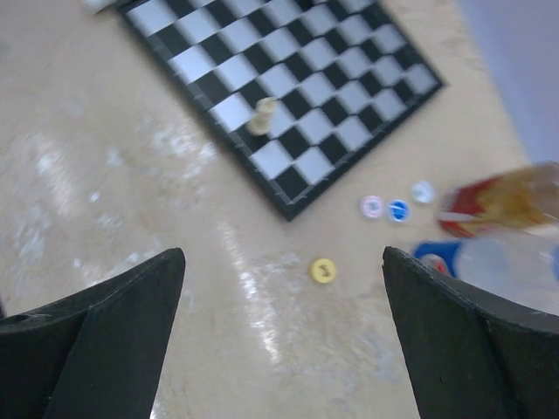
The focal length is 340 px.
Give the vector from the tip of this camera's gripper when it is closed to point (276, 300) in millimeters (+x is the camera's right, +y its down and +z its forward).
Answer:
(-10, 80, 244)

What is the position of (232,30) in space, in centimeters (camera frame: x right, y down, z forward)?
(-6.5, -22.5, 41.5)

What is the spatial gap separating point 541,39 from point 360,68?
280 millimetres

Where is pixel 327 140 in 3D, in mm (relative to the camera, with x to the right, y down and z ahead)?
(50, -92, 422)

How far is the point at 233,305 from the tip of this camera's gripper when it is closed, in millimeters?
252

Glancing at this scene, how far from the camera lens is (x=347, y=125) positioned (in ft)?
1.422

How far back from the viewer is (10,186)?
0.344 m

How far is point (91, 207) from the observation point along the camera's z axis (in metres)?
0.360

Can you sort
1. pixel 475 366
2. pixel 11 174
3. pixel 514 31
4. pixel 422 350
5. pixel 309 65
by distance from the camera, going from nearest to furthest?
pixel 475 366
pixel 422 350
pixel 11 174
pixel 309 65
pixel 514 31

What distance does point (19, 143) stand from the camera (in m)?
0.352

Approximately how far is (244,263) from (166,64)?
24.3cm

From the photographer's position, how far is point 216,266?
0.383 m

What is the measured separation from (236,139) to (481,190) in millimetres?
301

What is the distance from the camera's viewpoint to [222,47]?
1.336 ft

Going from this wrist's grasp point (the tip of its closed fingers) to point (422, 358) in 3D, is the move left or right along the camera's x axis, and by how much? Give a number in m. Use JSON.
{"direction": "right", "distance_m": 0.044}

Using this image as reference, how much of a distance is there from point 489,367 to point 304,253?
34.1 cm

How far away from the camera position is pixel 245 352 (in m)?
0.375

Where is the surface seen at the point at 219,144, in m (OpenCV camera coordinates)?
(-0.079, -0.084, 0.408)

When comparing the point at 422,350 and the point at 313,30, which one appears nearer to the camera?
the point at 422,350

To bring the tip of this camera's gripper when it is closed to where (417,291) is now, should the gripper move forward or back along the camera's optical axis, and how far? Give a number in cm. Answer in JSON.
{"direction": "back", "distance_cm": 3.8}

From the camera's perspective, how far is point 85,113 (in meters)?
0.374

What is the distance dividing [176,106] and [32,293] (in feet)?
0.813

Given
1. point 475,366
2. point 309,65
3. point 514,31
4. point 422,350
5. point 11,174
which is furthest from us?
point 514,31

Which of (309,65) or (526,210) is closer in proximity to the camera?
(526,210)

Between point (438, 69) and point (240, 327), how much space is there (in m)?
0.467

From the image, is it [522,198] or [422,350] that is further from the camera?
[522,198]

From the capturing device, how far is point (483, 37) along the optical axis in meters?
0.557
